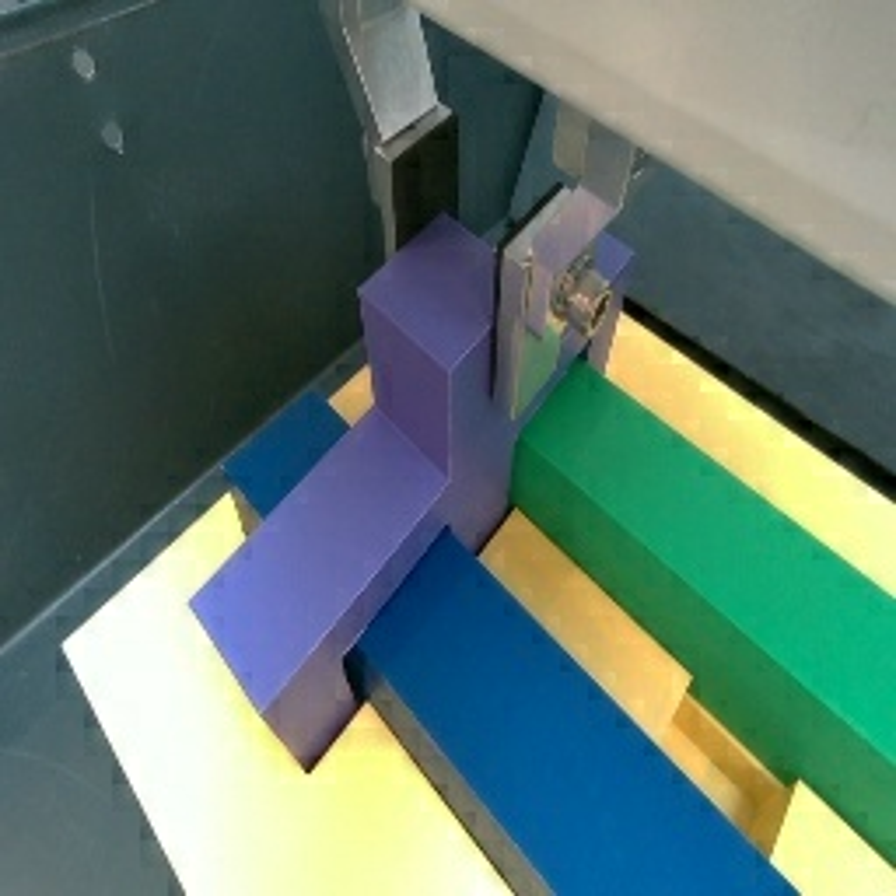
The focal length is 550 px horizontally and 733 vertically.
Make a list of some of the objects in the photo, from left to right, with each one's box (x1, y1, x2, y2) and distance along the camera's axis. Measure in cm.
yellow wooden block: [66, 497, 508, 896], 14.8 cm
blue block: [224, 392, 350, 518], 17.8 cm
blue block: [346, 532, 794, 896], 12.8 cm
yellow wooden block: [483, 511, 690, 738], 17.3 cm
green block: [511, 364, 896, 861], 14.7 cm
yellow wooden block: [609, 315, 896, 595], 20.6 cm
yellow wooden block: [756, 784, 896, 896], 14.6 cm

